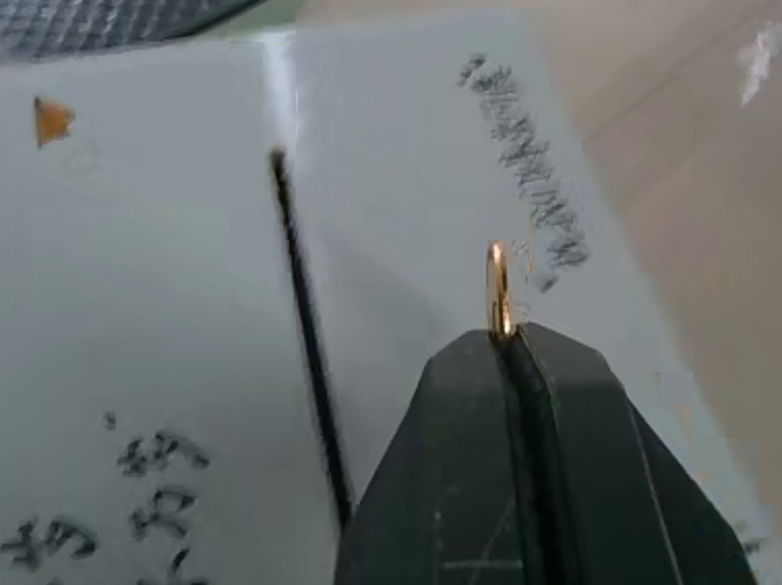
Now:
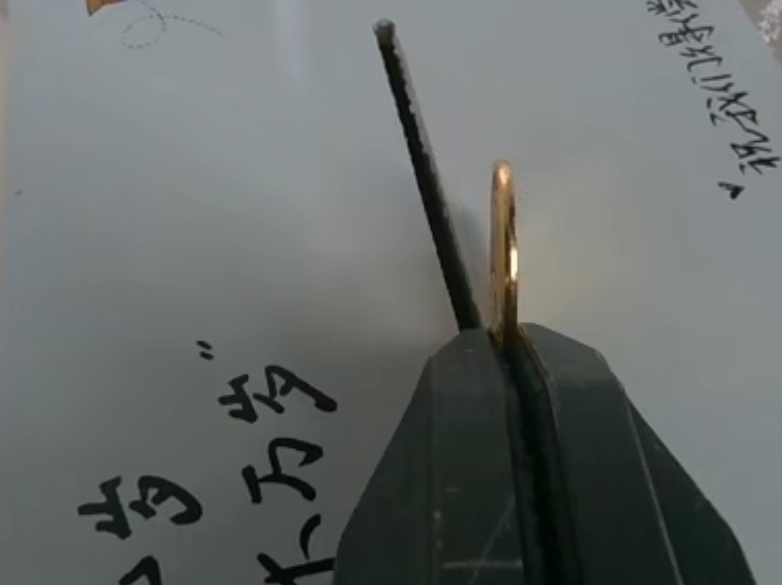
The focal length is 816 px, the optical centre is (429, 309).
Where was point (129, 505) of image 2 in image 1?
[40, 543]
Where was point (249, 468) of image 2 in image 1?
[136, 513]
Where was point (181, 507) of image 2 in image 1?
[81, 543]
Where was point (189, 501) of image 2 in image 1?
[88, 538]
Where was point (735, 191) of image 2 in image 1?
[547, 285]
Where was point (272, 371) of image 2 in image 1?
[162, 434]
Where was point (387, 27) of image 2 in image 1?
[279, 154]
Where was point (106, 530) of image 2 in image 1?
[20, 563]
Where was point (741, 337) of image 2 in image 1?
hidden
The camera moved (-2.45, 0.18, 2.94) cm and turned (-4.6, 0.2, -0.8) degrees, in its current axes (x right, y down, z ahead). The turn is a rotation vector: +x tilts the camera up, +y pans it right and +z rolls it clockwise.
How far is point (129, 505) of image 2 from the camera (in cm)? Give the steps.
Match in image 1: (40, 543)
Lens distortion: small
Without the rotation = (40, 543) rotated by (4.6, -0.2, 0.8) degrees = (41, 469)
Shift in x = 41 - 129 = -88 px
Pixels from centre = 41 - 429 = -388 px
Depth = (focal length × move right - pixels from centre × move ahead) / shift = (816 × (-2.45) - (-388) × 2.94) / (-88) = (-1999.2 - (-1140.72)) / (-88) = -858.48 / (-88) = 9.8 cm
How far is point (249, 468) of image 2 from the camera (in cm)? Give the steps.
Match in image 1: (136, 513)
Lens distortion: small
Without the rotation = (136, 513) rotated by (4.6, -0.2, 0.8) degrees = (135, 441)
Shift in x = 135 - 249 = -114 px
Pixels from centre = 135 - 429 = -294 px
Depth = (focal length × move right - pixels from centre × move ahead) / shift = (816 × (-2.45) - (-294) × 2.94) / (-114) = (-1999.2 - (-864.36)) / (-114) = -1134.84 / (-114) = 10.0 cm
